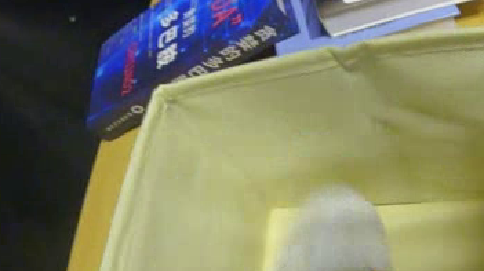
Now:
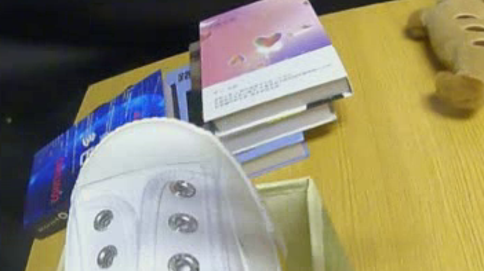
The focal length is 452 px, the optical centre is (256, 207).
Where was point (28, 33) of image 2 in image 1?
out of view
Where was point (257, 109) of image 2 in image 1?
out of view
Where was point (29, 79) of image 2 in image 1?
out of view
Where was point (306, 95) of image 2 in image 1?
out of view
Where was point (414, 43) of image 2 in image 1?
out of view
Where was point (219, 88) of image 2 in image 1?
out of view
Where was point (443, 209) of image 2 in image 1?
out of view
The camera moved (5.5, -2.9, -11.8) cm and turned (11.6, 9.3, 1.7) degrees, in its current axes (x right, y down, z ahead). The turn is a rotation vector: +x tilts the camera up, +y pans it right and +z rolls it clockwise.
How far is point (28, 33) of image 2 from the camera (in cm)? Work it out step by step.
Match in image 1: out of view, so can't triangulate
Estimated depth: about 71.7 cm
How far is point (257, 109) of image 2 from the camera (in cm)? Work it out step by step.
Match in image 1: out of view, so can't triangulate
Estimated depth: about 46.1 cm
